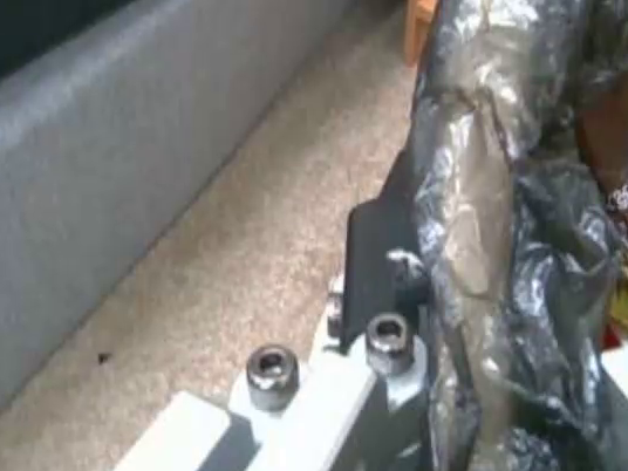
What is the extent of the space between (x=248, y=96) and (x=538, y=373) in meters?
0.393

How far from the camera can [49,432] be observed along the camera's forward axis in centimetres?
36.4

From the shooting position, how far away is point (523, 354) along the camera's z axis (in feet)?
0.338

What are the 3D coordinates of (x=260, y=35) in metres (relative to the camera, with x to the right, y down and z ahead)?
(-0.041, -0.119, 0.452)

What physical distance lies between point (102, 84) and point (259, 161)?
0.525ft

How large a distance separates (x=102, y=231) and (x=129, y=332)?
5.4 cm

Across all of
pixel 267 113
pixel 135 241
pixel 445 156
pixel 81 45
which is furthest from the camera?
pixel 267 113

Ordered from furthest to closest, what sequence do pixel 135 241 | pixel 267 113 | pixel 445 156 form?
pixel 267 113
pixel 135 241
pixel 445 156

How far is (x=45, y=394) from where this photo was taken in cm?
37.7

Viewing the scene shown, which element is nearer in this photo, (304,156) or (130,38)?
(130,38)

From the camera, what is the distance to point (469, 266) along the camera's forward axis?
0.354 ft

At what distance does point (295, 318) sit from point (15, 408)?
0.591 ft

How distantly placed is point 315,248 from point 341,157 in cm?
8.0

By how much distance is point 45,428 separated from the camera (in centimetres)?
36.5

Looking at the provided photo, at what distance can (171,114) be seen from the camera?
1.310 feet

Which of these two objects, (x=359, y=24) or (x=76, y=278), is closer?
(x=76, y=278)

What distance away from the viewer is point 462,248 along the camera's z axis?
108 millimetres

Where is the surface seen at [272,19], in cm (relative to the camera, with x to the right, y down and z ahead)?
(-3.3, -13.1, 45.8)

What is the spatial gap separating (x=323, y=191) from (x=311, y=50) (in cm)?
11.9

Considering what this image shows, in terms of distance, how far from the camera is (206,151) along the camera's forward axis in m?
0.448

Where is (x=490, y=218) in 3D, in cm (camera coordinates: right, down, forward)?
(3.4, -0.3, 10.8)

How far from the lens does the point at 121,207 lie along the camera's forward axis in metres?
0.392

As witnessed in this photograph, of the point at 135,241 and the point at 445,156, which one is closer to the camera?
the point at 445,156
